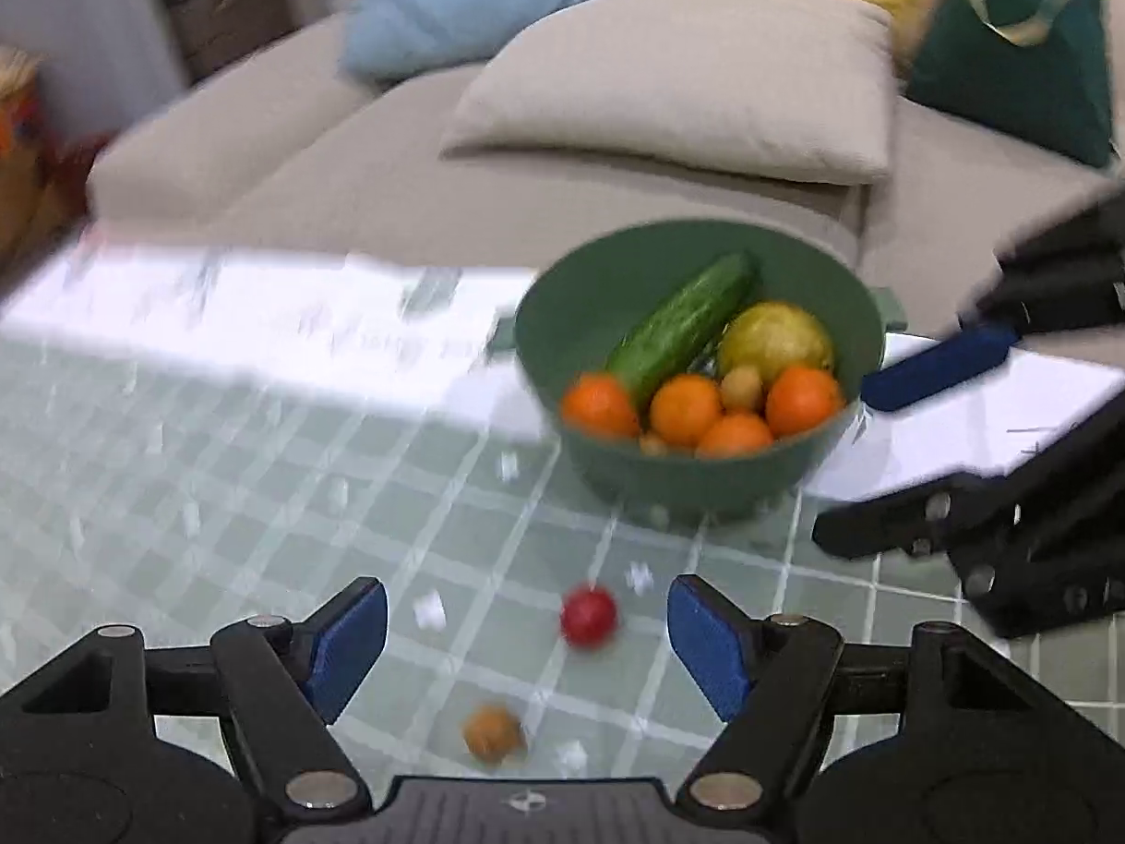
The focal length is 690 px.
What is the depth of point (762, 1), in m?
0.638
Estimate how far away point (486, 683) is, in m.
0.308
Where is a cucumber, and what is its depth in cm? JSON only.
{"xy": [684, 325], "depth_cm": 37.7}
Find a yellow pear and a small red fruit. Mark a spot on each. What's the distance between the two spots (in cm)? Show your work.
Yellow pear: pixel (777, 340), depth ≈ 34.9 cm
Small red fruit: pixel (590, 615), depth ≈ 30.1 cm
Gap across the image ≈ 16.8 cm
Depth gap = 34.9 − 30.1 = 4.8 cm
Distance = √(gap across the image² + depth gap²) = √(16.8² + 4.8²) = 17.5 cm
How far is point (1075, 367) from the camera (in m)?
0.358
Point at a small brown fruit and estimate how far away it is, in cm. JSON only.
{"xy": [492, 732], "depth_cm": 27.0}
